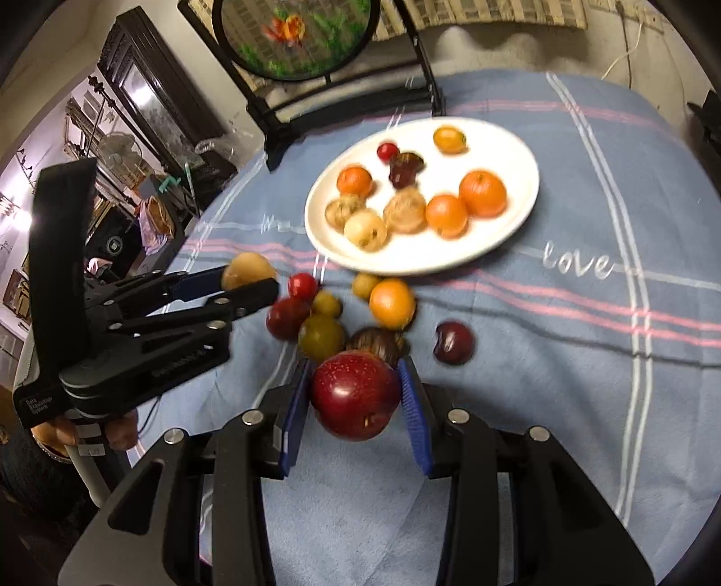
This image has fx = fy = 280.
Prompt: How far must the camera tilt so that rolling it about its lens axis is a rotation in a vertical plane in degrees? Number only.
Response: 51

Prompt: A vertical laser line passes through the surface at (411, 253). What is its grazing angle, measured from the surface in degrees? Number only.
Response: 87

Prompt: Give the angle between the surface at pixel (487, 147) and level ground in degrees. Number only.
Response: 31

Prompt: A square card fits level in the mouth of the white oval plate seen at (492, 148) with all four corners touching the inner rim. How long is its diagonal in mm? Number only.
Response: 246

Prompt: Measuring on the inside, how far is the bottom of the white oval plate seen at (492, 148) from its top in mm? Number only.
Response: 30

